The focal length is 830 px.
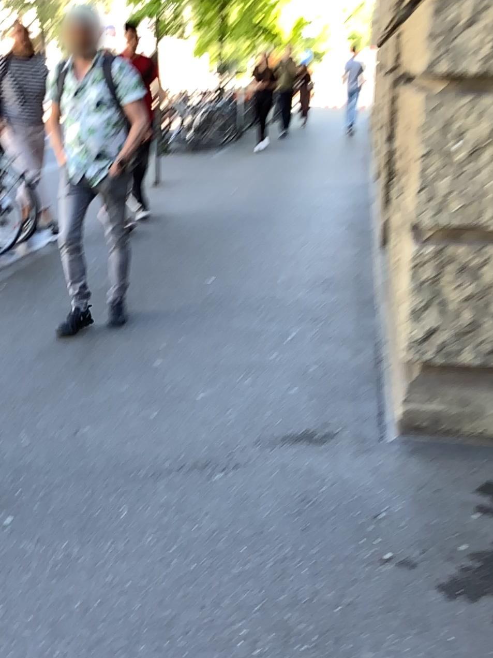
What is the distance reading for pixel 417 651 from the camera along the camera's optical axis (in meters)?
2.02

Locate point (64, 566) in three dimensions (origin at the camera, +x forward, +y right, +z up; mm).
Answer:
(2305, -512, -667)

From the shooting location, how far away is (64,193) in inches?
167

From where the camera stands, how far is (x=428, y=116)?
2819 mm

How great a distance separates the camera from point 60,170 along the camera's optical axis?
13.9ft

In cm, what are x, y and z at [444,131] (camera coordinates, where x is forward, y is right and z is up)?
(284, 67, 67)

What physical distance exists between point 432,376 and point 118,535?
53.7 inches

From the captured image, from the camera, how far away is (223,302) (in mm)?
4834

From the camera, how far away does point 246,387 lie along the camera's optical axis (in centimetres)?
357

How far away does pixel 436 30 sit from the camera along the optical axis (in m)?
2.72

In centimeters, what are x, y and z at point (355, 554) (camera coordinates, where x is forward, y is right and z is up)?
(239, 31, -65)

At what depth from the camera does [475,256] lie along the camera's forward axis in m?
2.95

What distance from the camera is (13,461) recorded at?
9.45 ft

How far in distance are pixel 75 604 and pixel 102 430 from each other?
1046mm

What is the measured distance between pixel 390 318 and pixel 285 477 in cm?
72
